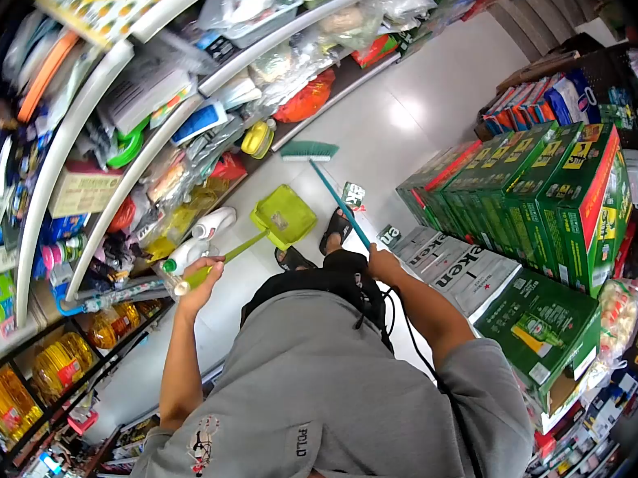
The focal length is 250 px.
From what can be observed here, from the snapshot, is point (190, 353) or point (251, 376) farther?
point (190, 353)

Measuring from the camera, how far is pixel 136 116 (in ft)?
1.28

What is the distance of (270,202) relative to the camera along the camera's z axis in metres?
1.25

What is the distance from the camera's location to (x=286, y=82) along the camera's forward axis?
66.0cm

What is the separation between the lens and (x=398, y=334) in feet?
1.59

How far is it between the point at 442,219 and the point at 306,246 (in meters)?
0.70

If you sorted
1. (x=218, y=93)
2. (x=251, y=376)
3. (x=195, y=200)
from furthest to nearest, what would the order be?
(x=195, y=200), (x=218, y=93), (x=251, y=376)

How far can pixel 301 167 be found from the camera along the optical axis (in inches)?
48.84

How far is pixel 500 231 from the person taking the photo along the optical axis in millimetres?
620

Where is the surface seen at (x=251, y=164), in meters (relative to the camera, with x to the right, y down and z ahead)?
(-0.328, -0.361, 1.160)

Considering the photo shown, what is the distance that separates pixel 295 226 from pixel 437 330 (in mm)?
975

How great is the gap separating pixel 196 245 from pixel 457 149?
1.38 m

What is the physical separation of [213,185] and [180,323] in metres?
0.79

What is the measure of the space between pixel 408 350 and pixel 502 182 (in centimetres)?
46.5

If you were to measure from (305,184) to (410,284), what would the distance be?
914 mm

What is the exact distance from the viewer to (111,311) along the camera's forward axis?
0.68 metres

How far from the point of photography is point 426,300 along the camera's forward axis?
0.42 m

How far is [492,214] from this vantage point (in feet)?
2.01

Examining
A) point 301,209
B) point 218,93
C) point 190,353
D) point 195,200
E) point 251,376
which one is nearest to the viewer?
point 251,376

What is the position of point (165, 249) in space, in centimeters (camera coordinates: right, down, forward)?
(-76.1, 5.4, 108.7)

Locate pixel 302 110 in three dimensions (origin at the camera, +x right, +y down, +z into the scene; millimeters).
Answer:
(-66, -540, 957)

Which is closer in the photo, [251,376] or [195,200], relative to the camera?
[251,376]
